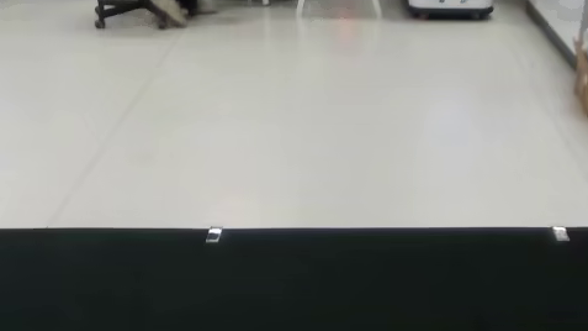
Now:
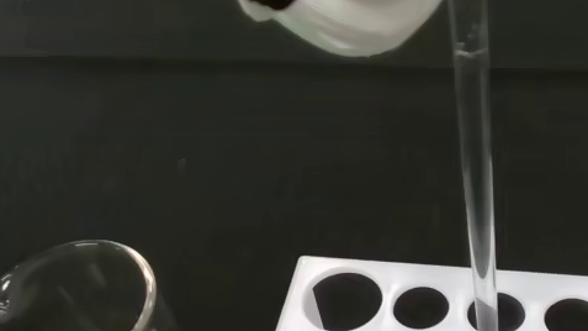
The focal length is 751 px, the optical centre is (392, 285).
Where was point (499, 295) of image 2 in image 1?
out of view
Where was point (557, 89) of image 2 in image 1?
out of view
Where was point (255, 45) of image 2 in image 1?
out of view
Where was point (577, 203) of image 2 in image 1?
out of view
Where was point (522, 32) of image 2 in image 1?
out of view
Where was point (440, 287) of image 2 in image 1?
out of view
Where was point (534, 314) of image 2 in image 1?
out of view
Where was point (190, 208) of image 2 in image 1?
out of view
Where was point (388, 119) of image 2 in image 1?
out of view
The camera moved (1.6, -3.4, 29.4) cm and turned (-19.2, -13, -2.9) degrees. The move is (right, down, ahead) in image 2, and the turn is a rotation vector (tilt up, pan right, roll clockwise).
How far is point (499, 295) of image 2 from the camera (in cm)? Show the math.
Same point in image 1: out of view, so can't triangulate
Estimated depth ≈ 28.9 cm
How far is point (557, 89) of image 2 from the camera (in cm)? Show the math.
Same point in image 1: out of view, so can't triangulate
Estimated depth ≈ 49.0 cm
